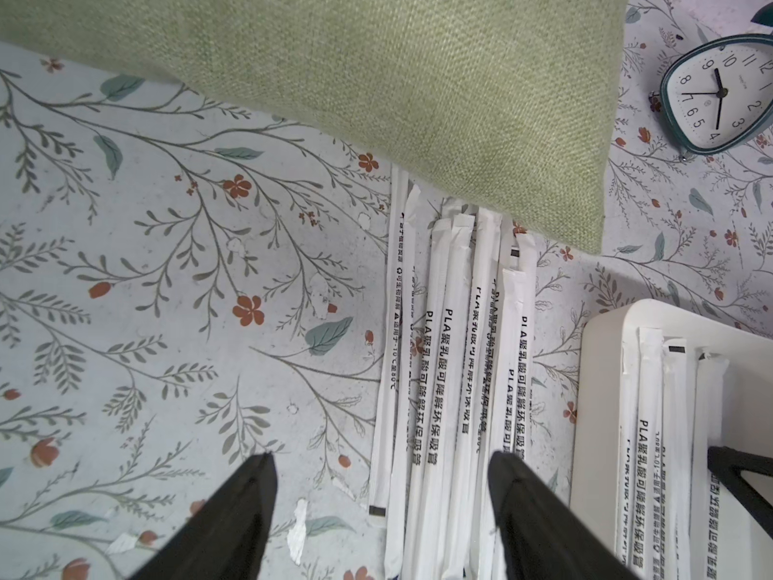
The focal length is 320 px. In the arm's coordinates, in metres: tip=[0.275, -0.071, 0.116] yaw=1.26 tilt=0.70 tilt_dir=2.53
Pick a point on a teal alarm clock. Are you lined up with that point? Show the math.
Teal alarm clock: at (737, 81)
Where the gripper would land if lowered straight down: (348, 412)
Offset right in the picture ~ 0.306 m
Offset up in the picture ~ 0.236 m
Picture right, in the arm's axes = (cos(yaw), sin(yaw)) = (cos(1.26), sin(1.26)) = (0.306, 0.952)
Picture up, in the arm's axes = (-sin(yaw), cos(yaw)) = (-0.952, 0.306)
Move = offset right * picture right + offset up * picture up = 0.306 * (0.306, 0.952) + 0.236 * (-0.952, 0.306) = (-0.131, 0.364) m
Target = tip + move = (0.275, -0.071) + (-0.131, 0.364) = (0.144, 0.293) m
Distance to move = sqrt((-0.131)**2 + 0.364**2) = 0.387 m
Lined up (within 0.02 m)? 0.387 >= 0.02, so no
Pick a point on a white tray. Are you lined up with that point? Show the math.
White tray: at (763, 363)
Where the gripper would land if lowered straight down: (348, 412)
Offset right in the picture ~ 0.338 m
Offset up in the picture ~ 0.024 m
Picture right, in the arm's axes = (cos(yaw), sin(yaw)) = (cos(1.26), sin(1.26)) = (0.306, 0.952)
Picture up, in the arm's axes = (-sin(yaw), cos(yaw)) = (-0.952, 0.306)
Move = offset right * picture right + offset up * picture up = 0.338 * (0.306, 0.952) + 0.024 * (-0.952, 0.306) = (0.081, 0.329) m
Target = tip + move = (0.275, -0.071) + (0.081, 0.329) = (0.356, 0.258) m
Distance to move = sqrt(0.081**2 + 0.329**2) = 0.339 m
Lined up (within 0.02 m)? 0.339 >= 0.02, so no
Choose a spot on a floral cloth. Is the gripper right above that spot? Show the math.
Floral cloth: at (170, 240)
Where the gripper would land if lowered straight down: (348, 412)
Offset right in the picture ~ -0.106 m
Offset up in the picture ~ 0.093 m
Picture right, in the arm's axes = (cos(yaw), sin(yaw)) = (cos(1.26), sin(1.26)) = (0.306, 0.952)
Picture up, in the arm's axes = (-sin(yaw), cos(yaw)) = (-0.952, 0.306)
Move = offset right * picture right + offset up * picture up = -0.106 * (0.306, 0.952) + 0.093 * (-0.952, 0.306) = (-0.121, -0.072) m
Target = tip + move = (0.275, -0.071) + (-0.121, -0.072) = (0.154, -0.143) m
Distance to move = sqrt((-0.121)**2 + (-0.072)**2) = 0.141 m
Lined up (within 0.02 m)? 0.141 >= 0.02, so no
